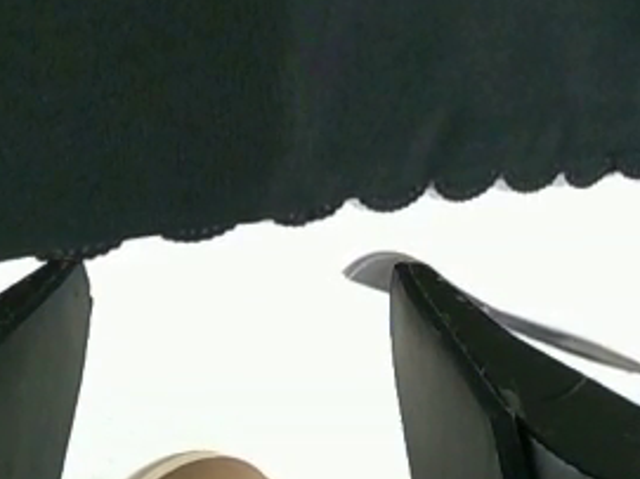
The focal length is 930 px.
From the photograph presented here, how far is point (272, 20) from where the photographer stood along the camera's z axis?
0.843 feet

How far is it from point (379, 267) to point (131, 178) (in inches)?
4.28

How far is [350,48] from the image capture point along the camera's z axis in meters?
0.276

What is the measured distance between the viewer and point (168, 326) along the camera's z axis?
28.0cm

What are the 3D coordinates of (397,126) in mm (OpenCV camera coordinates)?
(25, -37, 300)

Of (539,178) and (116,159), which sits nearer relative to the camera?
(116,159)

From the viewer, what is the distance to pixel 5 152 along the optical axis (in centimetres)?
22.6

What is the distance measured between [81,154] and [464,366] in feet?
0.533

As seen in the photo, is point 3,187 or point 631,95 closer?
point 3,187

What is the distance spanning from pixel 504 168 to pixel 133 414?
0.519 ft

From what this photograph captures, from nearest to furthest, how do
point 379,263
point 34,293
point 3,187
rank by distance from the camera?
1. point 34,293
2. point 3,187
3. point 379,263

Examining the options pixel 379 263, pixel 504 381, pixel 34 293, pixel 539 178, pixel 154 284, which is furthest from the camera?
pixel 539 178

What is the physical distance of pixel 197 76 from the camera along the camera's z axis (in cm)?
25.0

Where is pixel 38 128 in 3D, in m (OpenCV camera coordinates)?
(-0.071, -0.028, 0.229)

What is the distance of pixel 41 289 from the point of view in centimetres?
12.7

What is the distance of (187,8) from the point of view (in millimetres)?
241

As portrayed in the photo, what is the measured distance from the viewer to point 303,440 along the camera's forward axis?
334 mm

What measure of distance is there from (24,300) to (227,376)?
0.184 m

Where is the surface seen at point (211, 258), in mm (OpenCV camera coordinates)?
(-33, 5, 282)

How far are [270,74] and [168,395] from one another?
0.104 metres

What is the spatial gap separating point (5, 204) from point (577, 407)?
0.584 ft

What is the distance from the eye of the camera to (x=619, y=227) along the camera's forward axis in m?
0.410

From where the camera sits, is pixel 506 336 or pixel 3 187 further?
pixel 3 187
